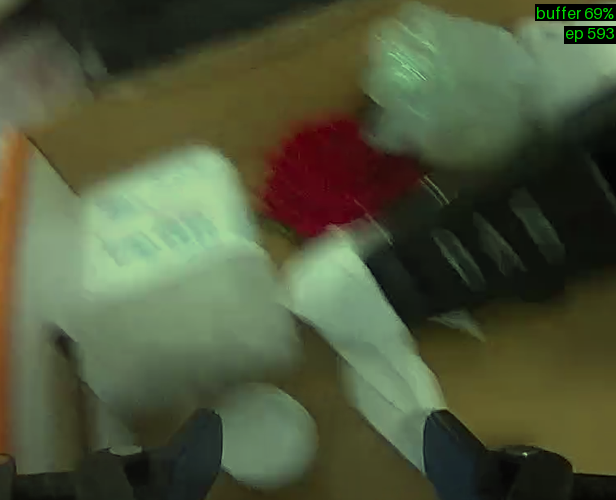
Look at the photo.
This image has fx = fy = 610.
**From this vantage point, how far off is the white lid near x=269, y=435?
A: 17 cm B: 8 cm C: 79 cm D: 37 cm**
A

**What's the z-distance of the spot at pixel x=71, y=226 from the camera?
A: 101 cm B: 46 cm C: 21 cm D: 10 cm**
C

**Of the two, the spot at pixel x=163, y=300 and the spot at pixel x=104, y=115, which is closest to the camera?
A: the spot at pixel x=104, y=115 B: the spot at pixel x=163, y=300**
B

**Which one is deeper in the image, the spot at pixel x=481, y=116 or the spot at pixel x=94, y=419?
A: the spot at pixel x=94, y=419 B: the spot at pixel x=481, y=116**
B

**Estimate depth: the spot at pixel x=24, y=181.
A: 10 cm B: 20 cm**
B

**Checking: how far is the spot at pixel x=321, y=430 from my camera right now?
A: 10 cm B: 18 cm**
B

